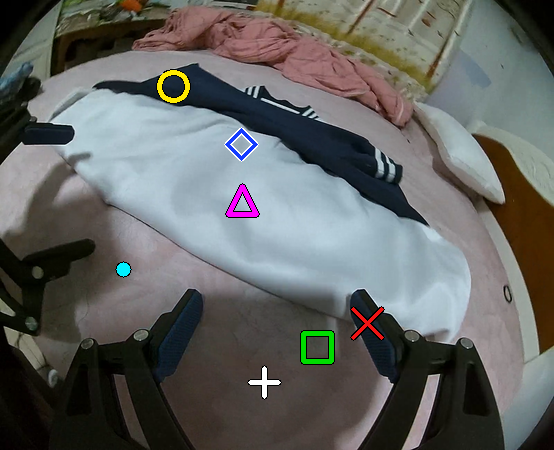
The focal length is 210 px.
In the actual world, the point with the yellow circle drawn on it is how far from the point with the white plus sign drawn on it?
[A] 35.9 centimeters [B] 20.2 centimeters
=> A
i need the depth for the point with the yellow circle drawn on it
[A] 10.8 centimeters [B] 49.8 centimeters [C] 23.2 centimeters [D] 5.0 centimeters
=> C
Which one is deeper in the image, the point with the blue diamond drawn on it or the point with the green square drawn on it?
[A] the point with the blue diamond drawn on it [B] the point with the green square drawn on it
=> A
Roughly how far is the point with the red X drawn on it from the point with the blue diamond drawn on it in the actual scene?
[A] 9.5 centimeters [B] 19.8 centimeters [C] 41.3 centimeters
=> B
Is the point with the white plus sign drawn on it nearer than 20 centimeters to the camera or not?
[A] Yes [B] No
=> A
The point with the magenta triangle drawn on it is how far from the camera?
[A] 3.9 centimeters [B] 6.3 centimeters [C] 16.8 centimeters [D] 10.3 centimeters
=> C
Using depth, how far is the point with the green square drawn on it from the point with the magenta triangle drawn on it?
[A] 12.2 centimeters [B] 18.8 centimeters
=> A
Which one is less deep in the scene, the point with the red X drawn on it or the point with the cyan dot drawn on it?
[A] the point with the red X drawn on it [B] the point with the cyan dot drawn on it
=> A
